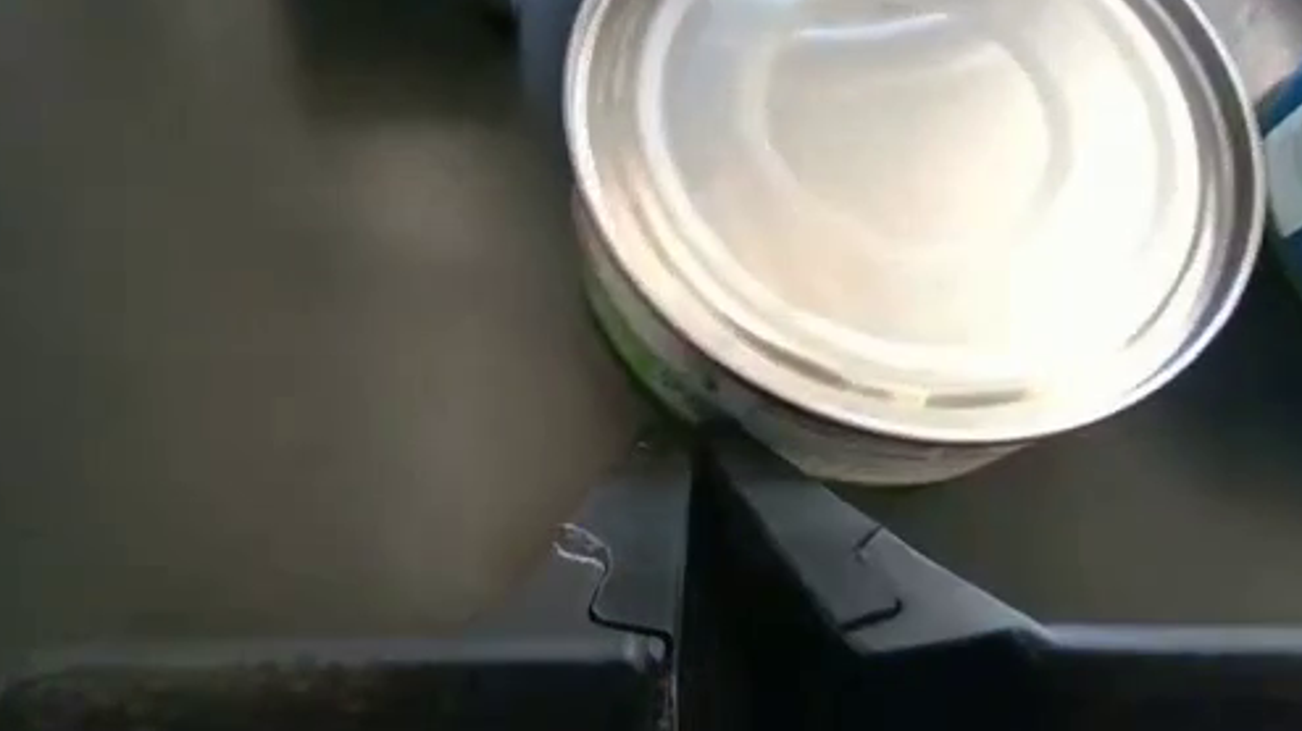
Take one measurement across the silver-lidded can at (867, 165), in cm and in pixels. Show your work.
True size ≈ 8.3 cm
Endpoints: (582, 204), (1249, 114)
Size in pixels = √((1249 - 582)² + (204 - 114)²) = 673 px
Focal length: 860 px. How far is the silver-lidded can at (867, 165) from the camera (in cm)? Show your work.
Distance from the camera = focal length × true size / size in pixels = 860 × 8.3 / 673 = 10.6 cm
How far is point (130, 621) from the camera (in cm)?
10.9
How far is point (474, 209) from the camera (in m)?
0.134
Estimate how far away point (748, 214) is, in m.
0.097
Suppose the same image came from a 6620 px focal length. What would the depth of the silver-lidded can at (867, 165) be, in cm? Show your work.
Distance from the camera = focal length × true size / size in pixels = 6620 × 8.3 / 673 = 81.6 cm
